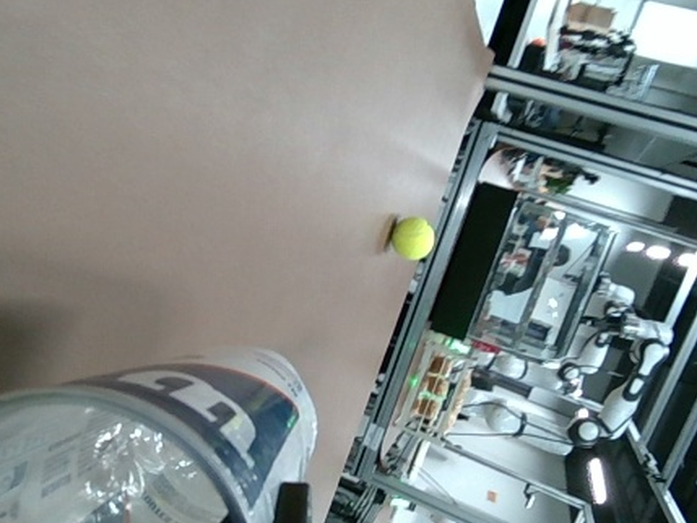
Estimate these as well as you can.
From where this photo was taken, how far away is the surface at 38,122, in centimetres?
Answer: 25.3 cm.
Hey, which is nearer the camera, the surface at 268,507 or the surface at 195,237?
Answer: The surface at 268,507.
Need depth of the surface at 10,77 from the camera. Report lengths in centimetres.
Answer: 23.3 cm.
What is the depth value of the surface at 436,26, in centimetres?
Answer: 82.2 cm.
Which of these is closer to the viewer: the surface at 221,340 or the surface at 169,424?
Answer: The surface at 169,424.
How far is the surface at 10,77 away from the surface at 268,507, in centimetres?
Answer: 19.1 cm.
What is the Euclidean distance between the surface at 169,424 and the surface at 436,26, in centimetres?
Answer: 78.2 cm.
